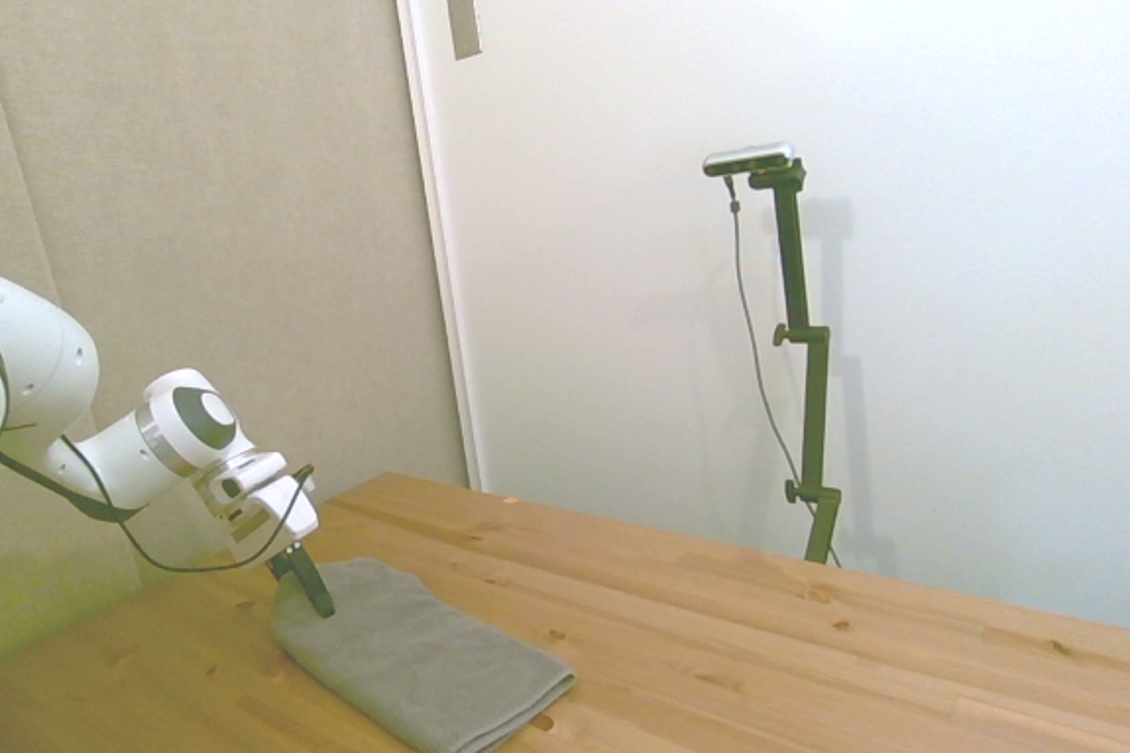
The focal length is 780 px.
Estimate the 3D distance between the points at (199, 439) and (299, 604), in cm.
26.1
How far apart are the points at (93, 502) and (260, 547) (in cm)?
20.2
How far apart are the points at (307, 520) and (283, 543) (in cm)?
4.7
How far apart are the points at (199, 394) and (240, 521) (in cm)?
18.7
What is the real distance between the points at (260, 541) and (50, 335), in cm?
40.7
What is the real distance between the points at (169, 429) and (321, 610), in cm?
28.3
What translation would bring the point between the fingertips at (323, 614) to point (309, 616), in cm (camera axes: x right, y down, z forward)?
-1.9, 0.5, 0.8
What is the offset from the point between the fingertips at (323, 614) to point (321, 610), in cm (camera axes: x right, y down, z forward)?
0.4, -1.2, -2.6
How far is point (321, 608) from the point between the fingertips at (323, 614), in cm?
2.9
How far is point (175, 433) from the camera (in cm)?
83.3
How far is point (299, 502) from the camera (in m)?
0.90
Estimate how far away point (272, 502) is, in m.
0.88
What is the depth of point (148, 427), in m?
0.83
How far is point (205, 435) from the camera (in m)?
0.85
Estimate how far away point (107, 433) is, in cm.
84.8
